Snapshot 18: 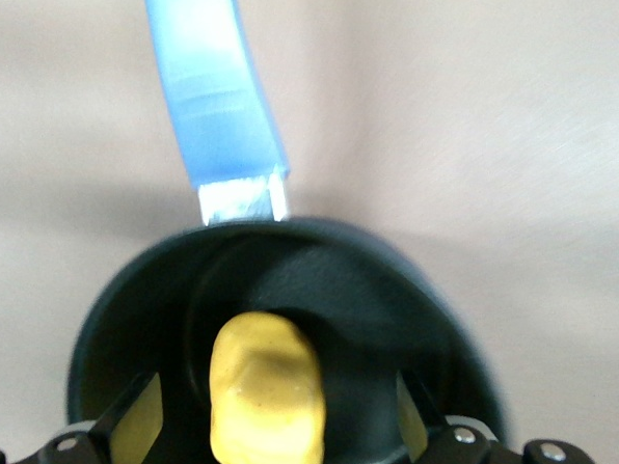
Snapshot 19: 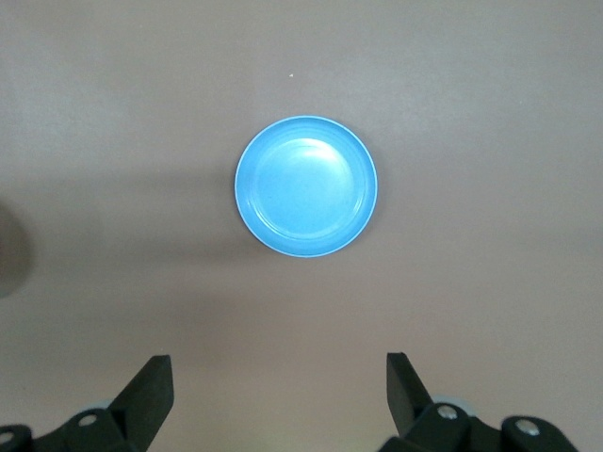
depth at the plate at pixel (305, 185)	51.7cm.
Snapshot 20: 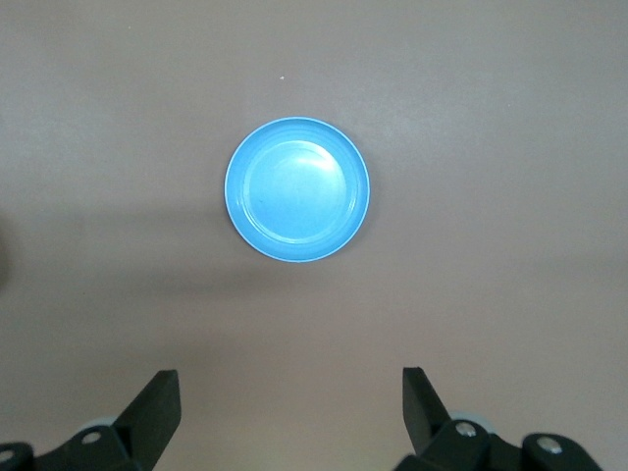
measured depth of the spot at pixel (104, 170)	52.9cm.
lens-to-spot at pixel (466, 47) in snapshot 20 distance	50.4cm.
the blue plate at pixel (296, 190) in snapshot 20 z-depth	53.0cm.
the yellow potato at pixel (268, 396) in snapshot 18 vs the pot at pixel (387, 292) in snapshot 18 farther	The pot.
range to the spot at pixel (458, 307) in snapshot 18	20.5cm.
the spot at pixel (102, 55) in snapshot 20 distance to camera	50.0cm.
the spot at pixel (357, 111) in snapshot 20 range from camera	51.7cm.
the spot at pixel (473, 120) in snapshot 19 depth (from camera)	49.6cm.
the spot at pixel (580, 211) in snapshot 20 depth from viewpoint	54.7cm.
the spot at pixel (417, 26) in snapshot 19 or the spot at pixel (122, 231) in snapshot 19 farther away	The spot at pixel (122, 231) in snapshot 19.
